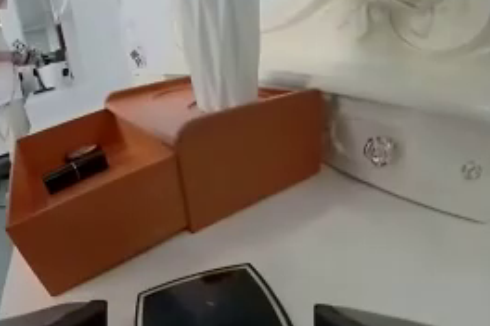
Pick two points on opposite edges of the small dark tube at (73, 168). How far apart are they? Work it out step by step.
Physical span ≈ 7.2 cm
Edge pixels: (44, 183), (102, 155)
Span in the image = √((102 − 44)² + (183 − 155)²) = 64 px
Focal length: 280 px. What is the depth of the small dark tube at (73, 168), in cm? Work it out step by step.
Distance from the camera = focal length × physical span / span in the image = 280 × 7.2 / 64 = 31.5 cm
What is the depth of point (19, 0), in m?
2.681
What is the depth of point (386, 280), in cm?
13.9
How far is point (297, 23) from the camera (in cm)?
36.9
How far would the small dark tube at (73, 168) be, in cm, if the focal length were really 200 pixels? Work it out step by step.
Distance from the camera = focal length × physical span / span in the image = 200 × 7.2 / 64 = 22.5 cm
